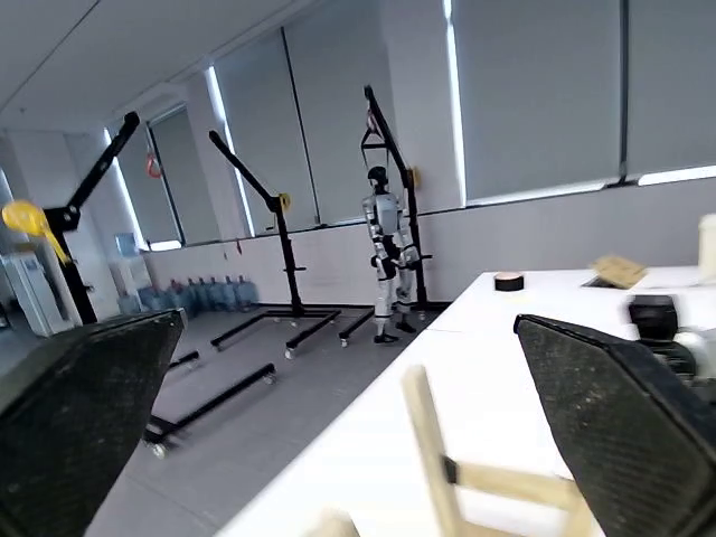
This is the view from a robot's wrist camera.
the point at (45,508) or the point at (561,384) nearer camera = The point at (45,508)
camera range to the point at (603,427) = 6 cm
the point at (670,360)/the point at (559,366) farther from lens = The point at (670,360)
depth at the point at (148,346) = 8 cm
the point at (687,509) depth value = 5 cm
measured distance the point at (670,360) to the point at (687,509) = 33 cm
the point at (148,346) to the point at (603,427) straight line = 10 cm
